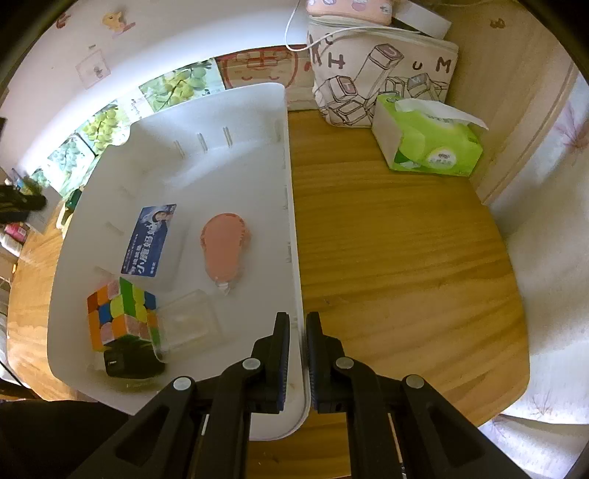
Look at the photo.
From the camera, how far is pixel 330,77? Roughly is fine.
Approximately 22 cm

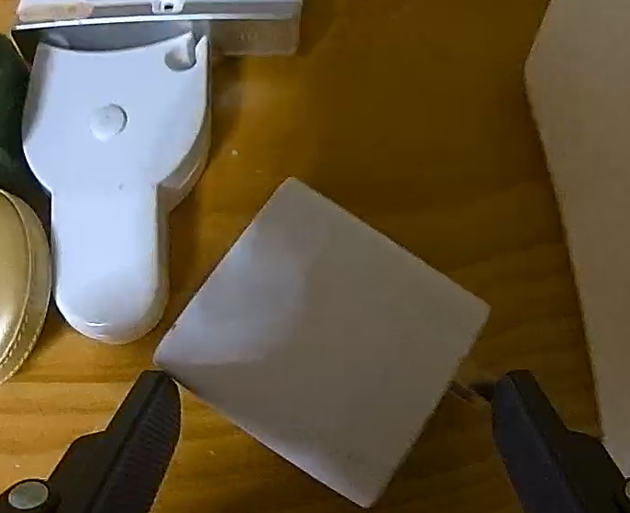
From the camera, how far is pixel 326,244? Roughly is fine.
Approximately 12 cm

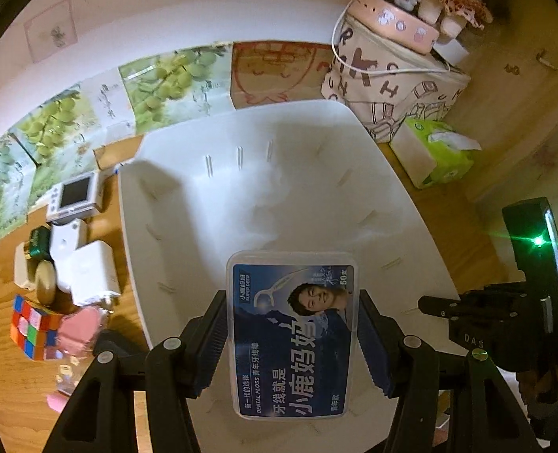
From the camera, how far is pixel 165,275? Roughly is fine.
Approximately 22 cm

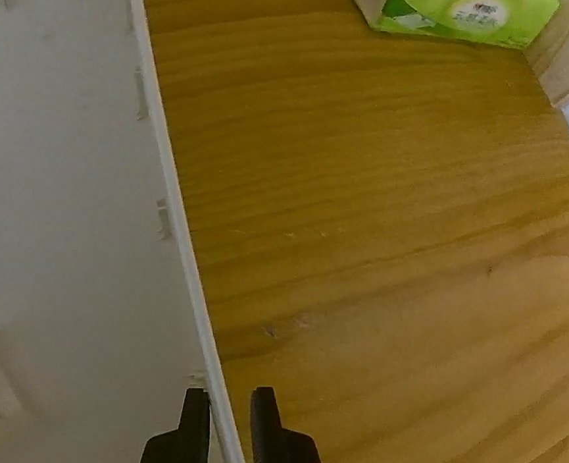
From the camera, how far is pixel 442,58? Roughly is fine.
Approximately 22 cm

